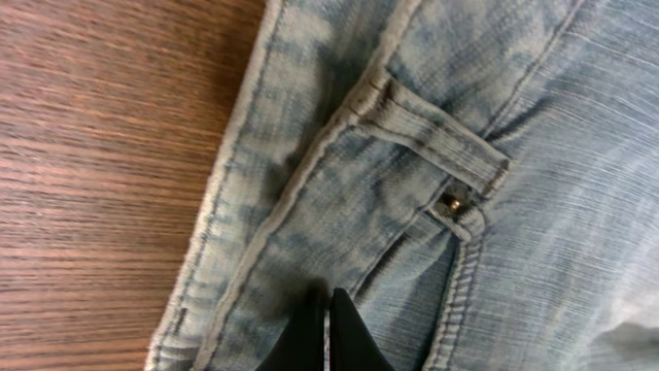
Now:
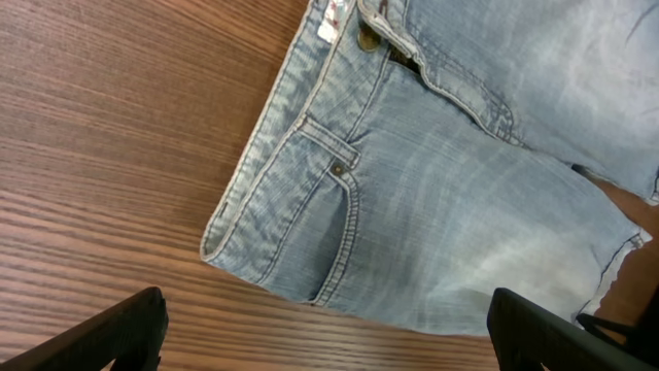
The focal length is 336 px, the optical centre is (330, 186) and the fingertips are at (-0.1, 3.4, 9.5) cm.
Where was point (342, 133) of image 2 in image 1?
[480, 117]
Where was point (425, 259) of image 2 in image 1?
[592, 332]
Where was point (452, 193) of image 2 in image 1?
[655, 206]
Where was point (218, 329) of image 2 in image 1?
out of view
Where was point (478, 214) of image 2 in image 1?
out of view
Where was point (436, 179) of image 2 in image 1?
[636, 182]
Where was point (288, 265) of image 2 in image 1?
out of view
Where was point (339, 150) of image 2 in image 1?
[466, 163]
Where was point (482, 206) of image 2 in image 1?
out of view
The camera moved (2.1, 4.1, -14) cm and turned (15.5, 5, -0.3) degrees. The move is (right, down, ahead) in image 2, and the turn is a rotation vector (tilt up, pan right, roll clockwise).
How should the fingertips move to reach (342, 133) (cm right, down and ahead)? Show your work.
Match in image 1: (480, 117)
Lens distortion: small
Corrected for the turn = (480, 117) rotated by (-15.5, -5, 0.3) degrees = (444, 210)
Parallax in x = 444 - 342 = 102 px
Pixels from centre = 444 - 330 = 114 px
Depth = (focal length · move right - pixels from centre · move ahead) / parallax = (336 · 2.1 - 114 · (-14)) / 102 = (705.6 - (-1596)) / 102 = 2301.6 / 102 = 22.6 cm
Right of the camera = (x - centre x) · depth / focal length = (342 - 330) · 22.6 / 336 = 0.8 cm
Down from the camera = (y - centre y) · depth / focal length = (133 - 186) · 22.6 / 336 = -3.6 cm
From the fingertips = (right, down, depth) - fingertips = (0.8, -3.6, 22.6) - (-0.1, 3.4, 9.5) = (0.9, -7.0, 13.1) cm
Is that point where the fingertips would close? no
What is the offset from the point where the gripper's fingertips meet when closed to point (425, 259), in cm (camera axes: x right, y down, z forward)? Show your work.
Match in image 1: (592, 332)
Lens distortion: small
Corrected for the turn = (592, 332) rotated by (-15.5, -5, 0.3) degrees = (586, 444)
Parallax in y = 444 - 259 = 185 px
Pixels from centre = 444 - 186 = 258 px
Depth = (focal length · move down - pixels from centre · move ahead) / parallax = (336 · 4.1 - 258 · (-14)) / 185 = (1377.6 - (-3612)) / 185 = 4989.6 / 185 = 27.0 cm
Right of the camera = (x - centre x) · depth / focal length = (425 - 330) · 27.0 / 336 = 7.6 cm
Down from the camera = (y - centre y) · depth / focal length = (259 - 186) · 27.0 / 336 = 5.9 cm
From the fingertips = (right, down, depth) - fingertips = (7.6, 5.9, 27.0) - (-0.1, 3.4, 9.5) = (7.7, 2.5, 17.5) cm
Is that point where the fingertips would close? no
